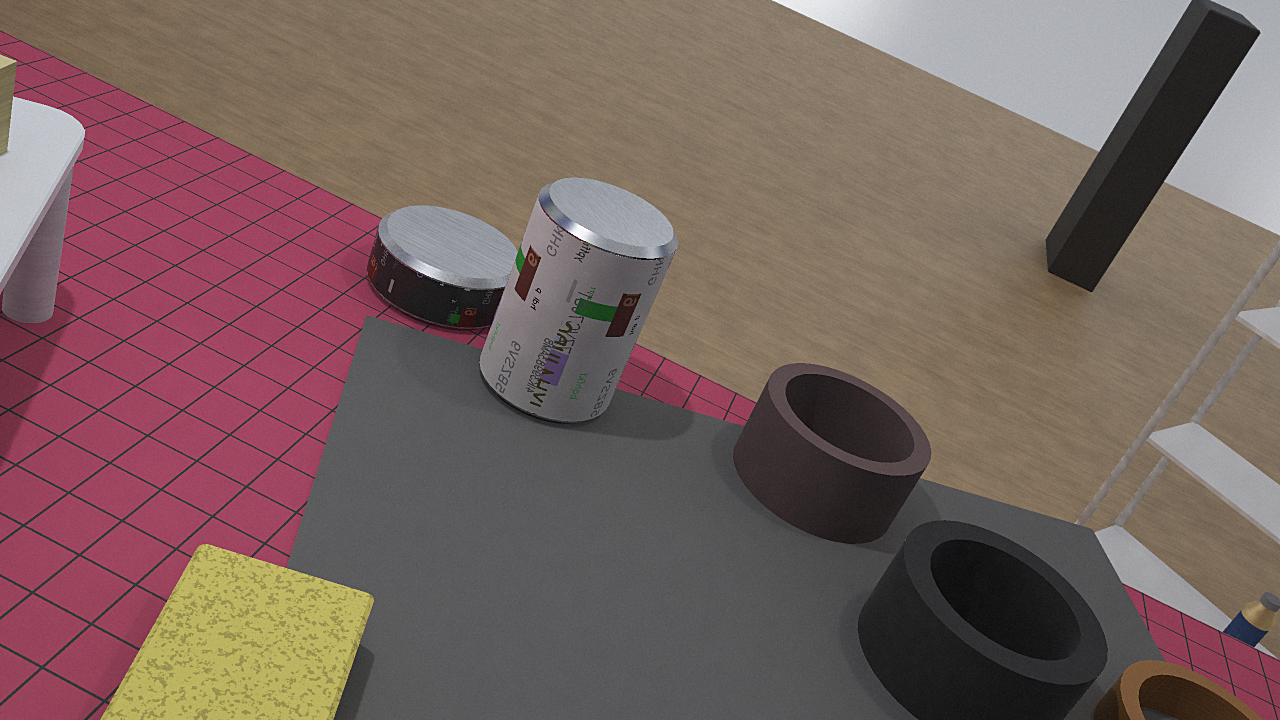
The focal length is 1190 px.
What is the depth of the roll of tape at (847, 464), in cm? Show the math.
Actual size: about 9.2 cm
Edge pixels: (754, 408), (905, 499)
Apparent size = sqrt((905 - 754)^2 + (499 - 408)^2) = 176 px
Distance = focal length * actual size / apparent size = 1190 * 9.2 / 176 = 62.2 cm
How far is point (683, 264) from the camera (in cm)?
240.3
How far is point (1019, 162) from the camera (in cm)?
410.6
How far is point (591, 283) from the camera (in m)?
0.572
